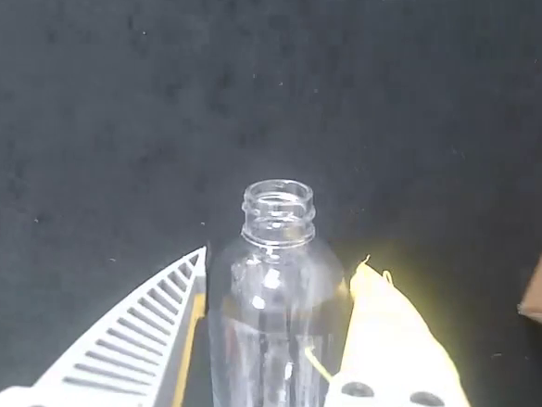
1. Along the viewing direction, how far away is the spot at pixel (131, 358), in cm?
The spot at pixel (131, 358) sits about 8.7 cm away.
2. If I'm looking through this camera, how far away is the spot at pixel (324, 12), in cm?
I'd estimate 23.7 cm.
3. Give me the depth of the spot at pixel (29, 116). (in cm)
Estimated at 22.8 cm.
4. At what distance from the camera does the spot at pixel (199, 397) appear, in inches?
Around 7.7 in.
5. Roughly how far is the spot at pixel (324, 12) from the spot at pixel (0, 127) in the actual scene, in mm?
The distance is about 190 mm.
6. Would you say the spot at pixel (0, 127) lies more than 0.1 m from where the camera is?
yes
